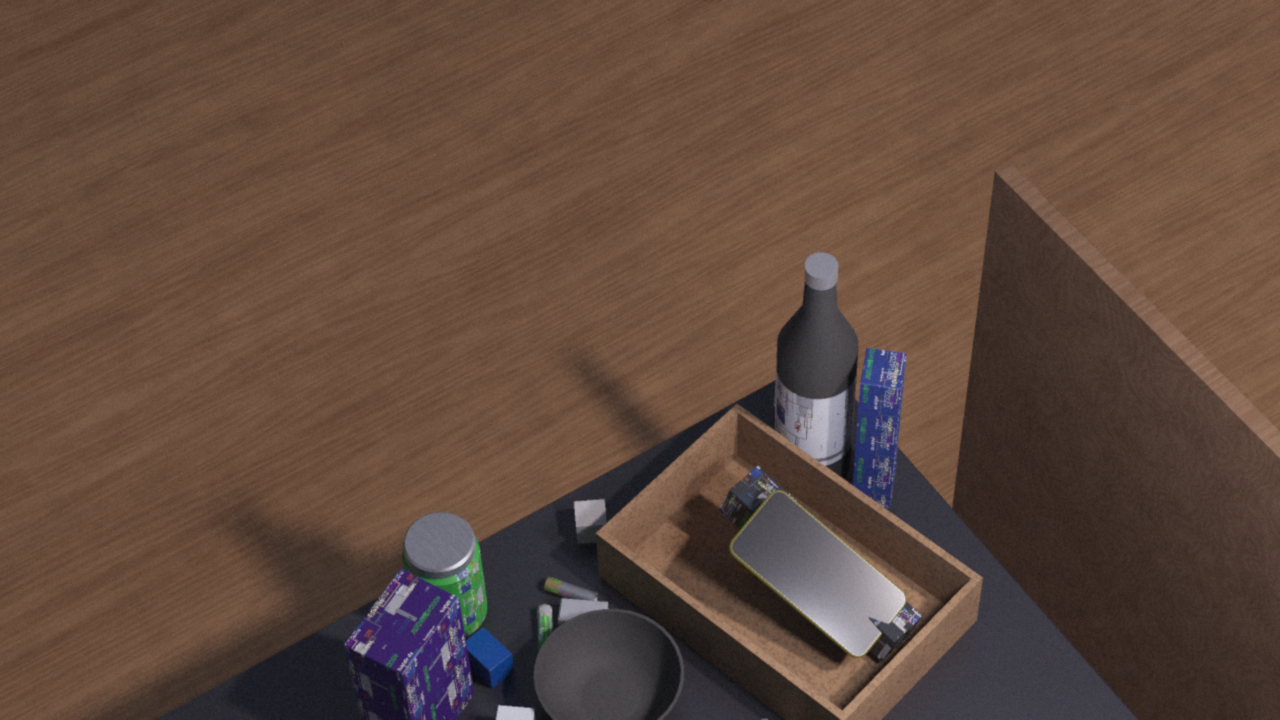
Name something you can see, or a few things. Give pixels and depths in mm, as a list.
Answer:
- block (489, 658): 2365 mm
- jar (448, 562): 2324 mm

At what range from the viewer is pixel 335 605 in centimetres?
353.9

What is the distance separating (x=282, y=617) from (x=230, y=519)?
0.608 ft

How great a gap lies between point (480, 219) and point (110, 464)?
2.251 ft

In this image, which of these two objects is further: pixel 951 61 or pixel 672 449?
pixel 951 61

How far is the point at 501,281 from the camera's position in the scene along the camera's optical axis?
12.728ft

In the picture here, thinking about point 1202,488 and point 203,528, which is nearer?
point 1202,488

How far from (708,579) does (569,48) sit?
1876 millimetres

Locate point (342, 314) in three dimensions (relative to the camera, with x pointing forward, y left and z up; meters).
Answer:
(3.849, 0.447, 0.068)

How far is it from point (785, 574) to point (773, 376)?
4.677 ft

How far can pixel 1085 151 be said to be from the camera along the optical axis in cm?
400.7

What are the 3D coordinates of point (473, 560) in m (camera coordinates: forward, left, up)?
(2.344, 0.152, -0.183)

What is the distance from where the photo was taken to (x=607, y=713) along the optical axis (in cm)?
236.0

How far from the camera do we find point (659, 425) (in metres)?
3.710

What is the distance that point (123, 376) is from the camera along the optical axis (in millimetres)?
3789

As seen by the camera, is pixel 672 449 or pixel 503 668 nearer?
pixel 503 668

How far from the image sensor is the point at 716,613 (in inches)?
95.40

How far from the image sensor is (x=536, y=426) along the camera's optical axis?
3714 millimetres
